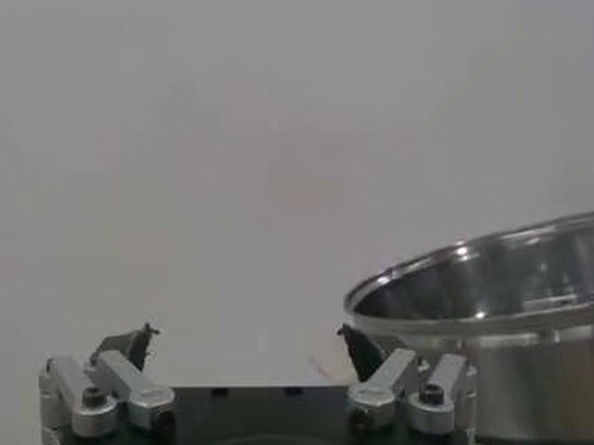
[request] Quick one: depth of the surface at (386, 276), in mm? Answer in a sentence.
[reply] The surface at (386, 276) lies at roughly 515 mm from the camera.
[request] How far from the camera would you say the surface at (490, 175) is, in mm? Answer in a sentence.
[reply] In this image, the depth of the surface at (490, 175) is roughly 774 mm.
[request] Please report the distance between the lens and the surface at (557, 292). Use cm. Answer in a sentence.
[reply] Looking through the camera, the surface at (557, 292) is about 52.3 cm away.
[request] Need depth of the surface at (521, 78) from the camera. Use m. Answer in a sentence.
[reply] Relative to the camera, the surface at (521, 78) sits at a depth of 0.784 m.
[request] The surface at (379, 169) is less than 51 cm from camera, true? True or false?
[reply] false
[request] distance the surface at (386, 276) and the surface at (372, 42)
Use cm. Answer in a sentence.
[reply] Between the surface at (386, 276) and the surface at (372, 42), the distance is 37.2 cm.
